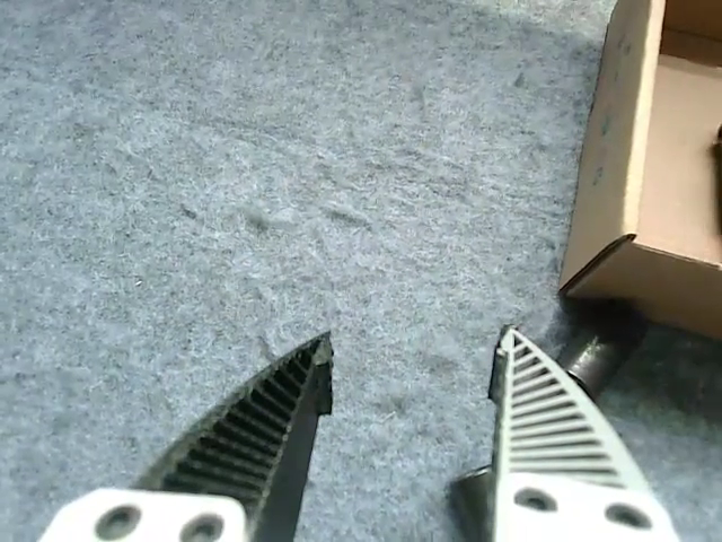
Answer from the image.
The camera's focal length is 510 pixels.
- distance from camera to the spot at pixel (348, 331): 18.7 cm
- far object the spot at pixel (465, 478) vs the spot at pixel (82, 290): the spot at pixel (82, 290)
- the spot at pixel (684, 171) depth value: 20.9 cm
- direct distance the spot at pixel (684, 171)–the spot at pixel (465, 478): 15.4 cm
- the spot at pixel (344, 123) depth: 22.4 cm
